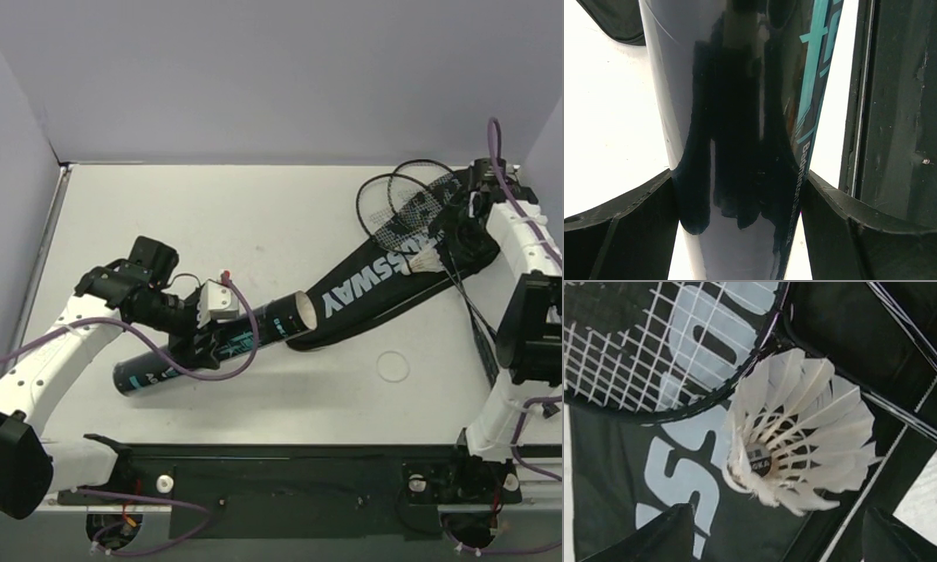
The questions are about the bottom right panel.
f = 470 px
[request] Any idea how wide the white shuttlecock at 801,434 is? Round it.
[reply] 6 cm.
